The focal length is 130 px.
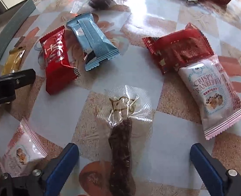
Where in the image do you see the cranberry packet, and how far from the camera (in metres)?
(214, 96), 0.102 metres

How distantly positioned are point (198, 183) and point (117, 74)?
13.4 centimetres

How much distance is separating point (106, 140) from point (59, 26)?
18.4 centimetres

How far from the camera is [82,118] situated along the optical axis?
0.122 metres

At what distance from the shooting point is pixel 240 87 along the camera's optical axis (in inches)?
4.51

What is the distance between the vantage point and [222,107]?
0.098 metres

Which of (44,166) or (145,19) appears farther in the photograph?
(145,19)

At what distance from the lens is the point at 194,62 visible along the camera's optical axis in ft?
0.384

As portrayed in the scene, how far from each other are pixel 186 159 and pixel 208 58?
0.342ft

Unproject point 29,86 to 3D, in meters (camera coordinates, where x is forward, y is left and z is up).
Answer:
(0.141, 0.116, 0.016)

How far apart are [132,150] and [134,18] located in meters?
0.166

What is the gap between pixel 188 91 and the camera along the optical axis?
122 mm

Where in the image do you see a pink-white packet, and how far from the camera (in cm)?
[22, 150], 10.9 cm

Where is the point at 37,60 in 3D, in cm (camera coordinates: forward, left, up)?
(15.4, 11.5, 5.2)

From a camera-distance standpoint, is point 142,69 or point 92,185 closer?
point 92,185

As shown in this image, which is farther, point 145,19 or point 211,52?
point 145,19

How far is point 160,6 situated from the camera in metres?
0.172

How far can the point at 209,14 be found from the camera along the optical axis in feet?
0.529

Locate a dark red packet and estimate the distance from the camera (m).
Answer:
[178,49], 0.119 m

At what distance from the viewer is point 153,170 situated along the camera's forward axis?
0.331 ft
